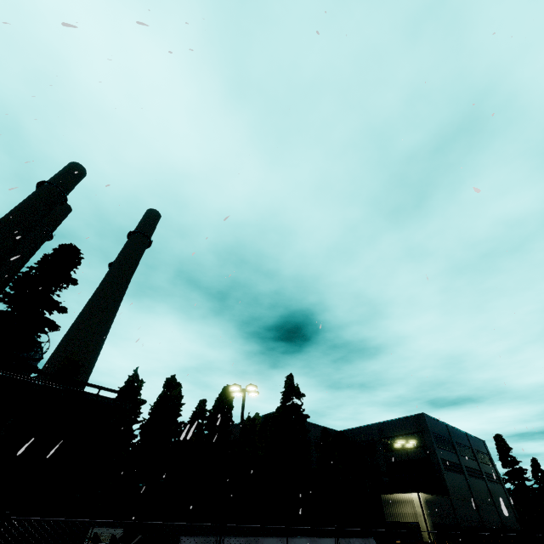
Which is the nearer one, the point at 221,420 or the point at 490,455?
the point at 221,420

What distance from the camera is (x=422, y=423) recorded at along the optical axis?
40750mm

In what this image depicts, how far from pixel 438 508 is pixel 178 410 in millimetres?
33710

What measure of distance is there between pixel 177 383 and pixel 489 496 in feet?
168

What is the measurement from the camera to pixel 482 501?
40.2 meters

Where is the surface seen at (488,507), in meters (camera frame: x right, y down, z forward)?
(32.33, 35.13, 40.66)

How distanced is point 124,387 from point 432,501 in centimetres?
4185

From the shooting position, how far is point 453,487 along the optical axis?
36750 millimetres

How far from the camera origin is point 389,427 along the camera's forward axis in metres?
44.2

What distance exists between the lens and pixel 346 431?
49438mm

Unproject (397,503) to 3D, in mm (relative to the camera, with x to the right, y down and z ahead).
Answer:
(14779, 27303, 32062)

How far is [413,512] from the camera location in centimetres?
3059

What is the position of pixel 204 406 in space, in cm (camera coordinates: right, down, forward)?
(-1158, 2309, 4662)

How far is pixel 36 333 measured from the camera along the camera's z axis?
726 inches

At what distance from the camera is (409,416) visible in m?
42.8

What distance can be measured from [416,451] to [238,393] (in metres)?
34.3

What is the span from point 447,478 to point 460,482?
393 centimetres

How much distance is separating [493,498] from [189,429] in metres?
49.2

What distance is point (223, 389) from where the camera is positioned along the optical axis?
3616 cm
